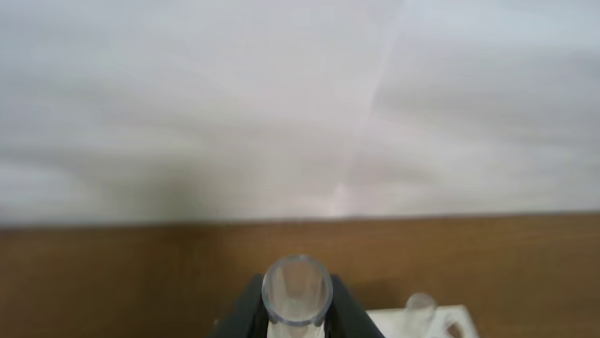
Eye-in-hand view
<question>From the camera's point of view, is the spot at pixel <343, 225> more than 20 centimeters away?</question>
<answer>Yes.</answer>
<question>depth of the spot at pixel <478, 158>
[centimetres]</question>
<answer>36.0 centimeters.</answer>
<question>I'd like the distance from the camera to the spot at pixel <25, 106>. [centimetres]</question>
<answer>24.2 centimeters.</answer>
<question>Between the spot at pixel <563, 105> and the spot at pixel <530, 218>, which is nearer the lens?</question>
<answer>The spot at pixel <563, 105>.</answer>
